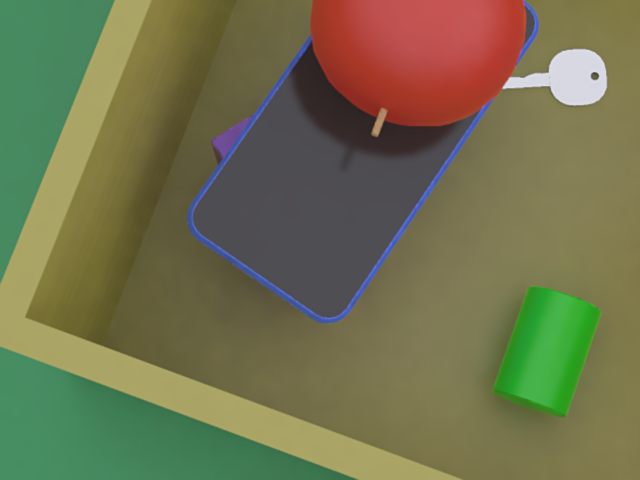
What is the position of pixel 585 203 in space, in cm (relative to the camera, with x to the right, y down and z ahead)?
(11.7, -1.6, 64.7)

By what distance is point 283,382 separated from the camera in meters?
0.63

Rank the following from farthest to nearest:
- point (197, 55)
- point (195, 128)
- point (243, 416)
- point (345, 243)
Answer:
point (195, 128), point (197, 55), point (345, 243), point (243, 416)

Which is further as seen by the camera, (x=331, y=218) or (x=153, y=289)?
(x=153, y=289)

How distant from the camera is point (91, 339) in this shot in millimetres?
605

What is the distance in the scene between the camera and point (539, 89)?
0.65 m

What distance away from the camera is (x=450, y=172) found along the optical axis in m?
0.65

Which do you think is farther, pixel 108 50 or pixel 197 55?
pixel 197 55

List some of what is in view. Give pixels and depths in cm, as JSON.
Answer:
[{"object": "cylinder", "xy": [547, 351], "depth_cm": 60.4}, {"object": "phone", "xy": [322, 189], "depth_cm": 56.6}]

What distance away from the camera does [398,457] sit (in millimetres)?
464

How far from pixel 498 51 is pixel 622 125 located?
0.524 ft

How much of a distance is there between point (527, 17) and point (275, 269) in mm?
143

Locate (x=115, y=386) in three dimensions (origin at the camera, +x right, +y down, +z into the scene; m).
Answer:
(-0.065, 0.047, 0.467)

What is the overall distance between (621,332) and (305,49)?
19.1 cm

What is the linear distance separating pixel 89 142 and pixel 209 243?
9.4 cm

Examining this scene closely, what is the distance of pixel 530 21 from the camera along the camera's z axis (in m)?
0.58

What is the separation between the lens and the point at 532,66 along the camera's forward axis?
2.151 ft

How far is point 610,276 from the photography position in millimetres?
642
